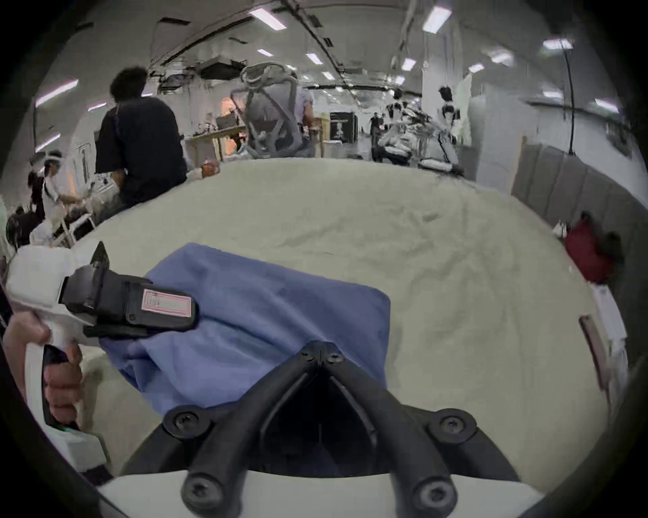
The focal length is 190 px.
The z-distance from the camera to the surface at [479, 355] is 13 centimetres.
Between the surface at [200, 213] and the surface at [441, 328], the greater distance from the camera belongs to the surface at [200, 213].
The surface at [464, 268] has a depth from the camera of 22 centimetres.
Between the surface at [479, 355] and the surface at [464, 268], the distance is 13 centimetres.
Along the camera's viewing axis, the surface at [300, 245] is 26 centimetres out.
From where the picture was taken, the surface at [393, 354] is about 14 centimetres away.
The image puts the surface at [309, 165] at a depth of 70 centimetres.
